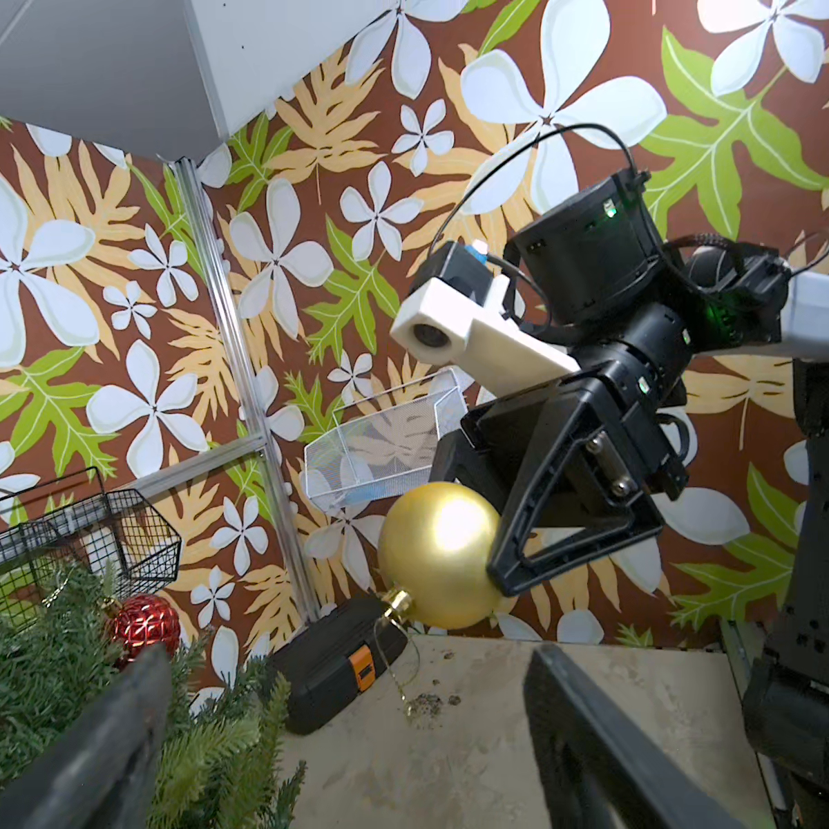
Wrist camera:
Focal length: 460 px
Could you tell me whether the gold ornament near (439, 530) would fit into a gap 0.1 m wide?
Yes.
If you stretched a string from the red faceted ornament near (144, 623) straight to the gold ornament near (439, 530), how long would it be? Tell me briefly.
Close to 0.243 m.
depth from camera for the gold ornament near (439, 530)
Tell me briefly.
That's 0.182 m.
